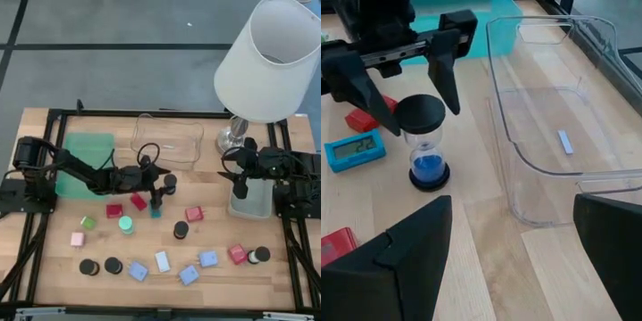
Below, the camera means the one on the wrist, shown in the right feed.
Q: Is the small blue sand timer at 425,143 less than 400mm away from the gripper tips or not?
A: Yes.
